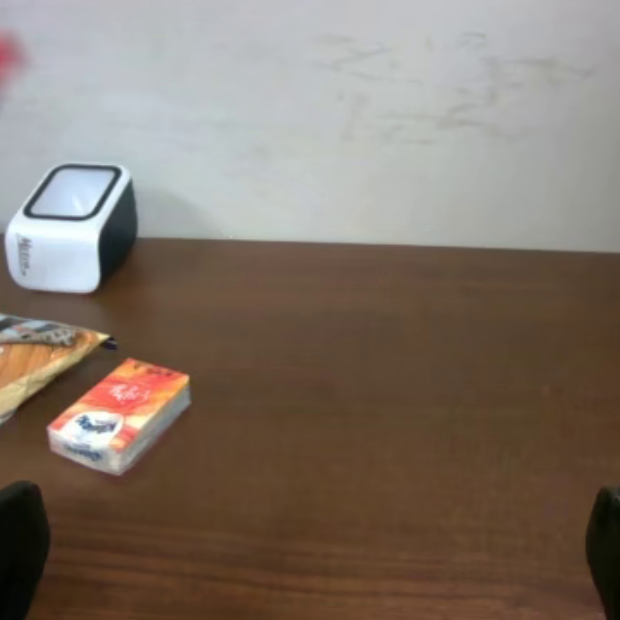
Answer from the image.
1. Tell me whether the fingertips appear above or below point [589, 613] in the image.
above
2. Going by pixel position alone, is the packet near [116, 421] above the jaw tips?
yes
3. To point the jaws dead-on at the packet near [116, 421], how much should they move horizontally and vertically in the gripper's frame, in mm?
left by 119mm and down by 126mm
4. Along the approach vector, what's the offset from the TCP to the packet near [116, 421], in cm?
approx. 19.9cm
